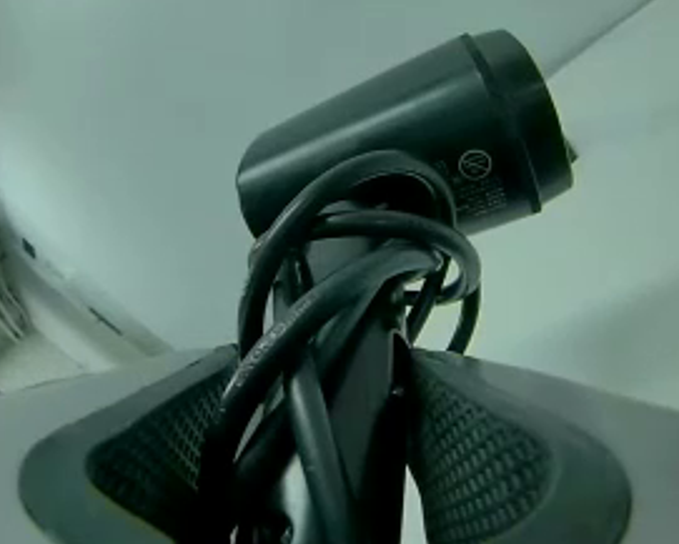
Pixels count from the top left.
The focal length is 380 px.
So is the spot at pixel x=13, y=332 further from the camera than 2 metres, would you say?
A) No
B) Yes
B

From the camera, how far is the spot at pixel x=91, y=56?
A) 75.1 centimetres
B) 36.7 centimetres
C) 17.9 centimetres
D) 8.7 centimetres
A

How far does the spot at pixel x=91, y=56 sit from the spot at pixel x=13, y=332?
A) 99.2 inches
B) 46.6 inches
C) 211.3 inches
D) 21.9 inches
C

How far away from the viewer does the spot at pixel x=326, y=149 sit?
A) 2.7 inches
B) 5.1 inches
B

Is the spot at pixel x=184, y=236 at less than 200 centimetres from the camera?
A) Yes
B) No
A

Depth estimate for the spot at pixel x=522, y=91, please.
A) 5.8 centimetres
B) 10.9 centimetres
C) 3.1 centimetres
B

